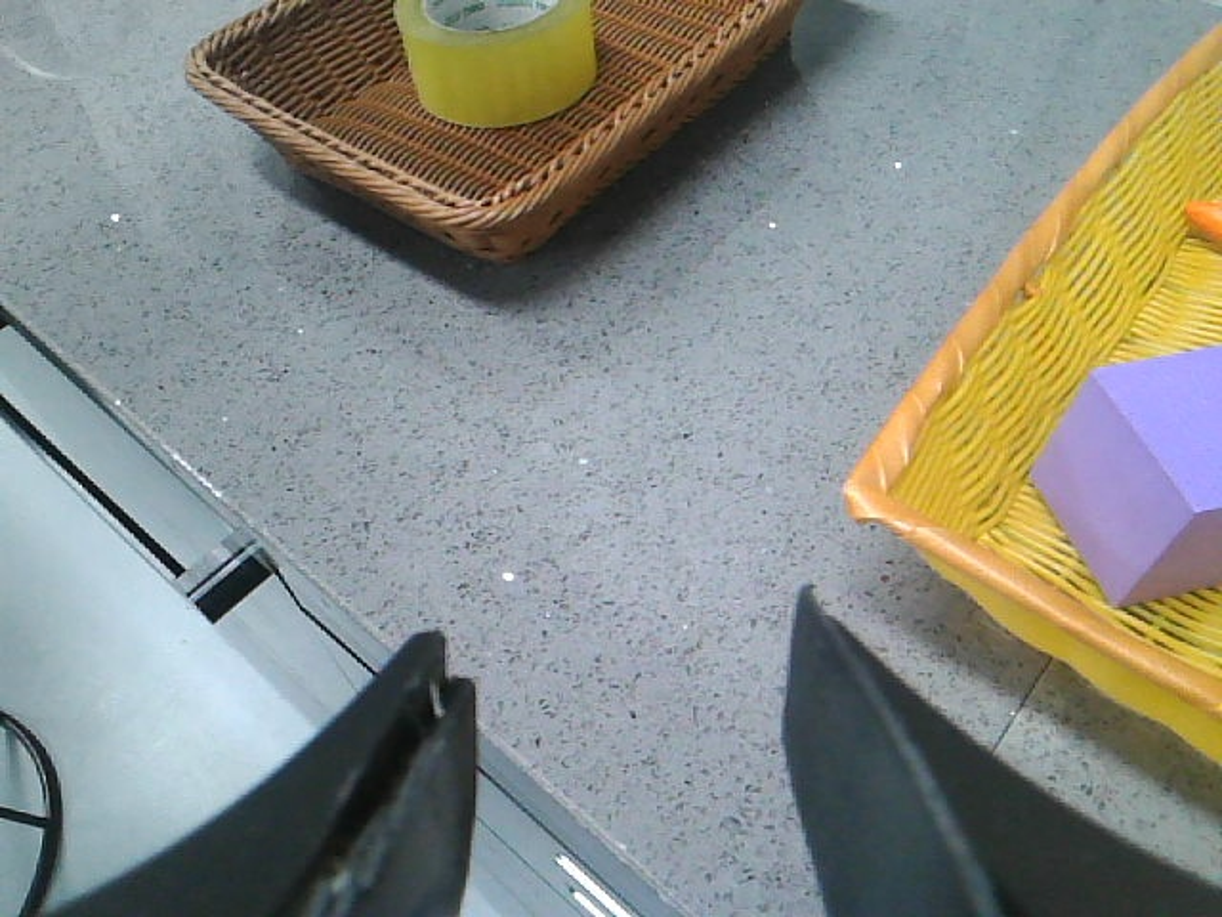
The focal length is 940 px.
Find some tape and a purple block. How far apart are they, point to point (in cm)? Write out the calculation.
Tape: pixel (493, 62), depth ~ 50.9 cm
Purple block: pixel (1127, 472), depth ~ 30.7 cm
Gap in the image plane ~ 31.3 cm
Depth gap = 50.9 - 30.7 = 20.2 cm
Total distance = sqrt(gap in the image plane**2 + depth gap**2) = sqrt(31.3**2 + 20.2**2) = 37.3 cm
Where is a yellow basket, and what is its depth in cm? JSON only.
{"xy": [1110, 281], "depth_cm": 41.4}
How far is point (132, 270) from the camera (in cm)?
50.7
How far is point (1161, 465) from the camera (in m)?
0.293
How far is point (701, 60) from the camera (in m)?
0.476
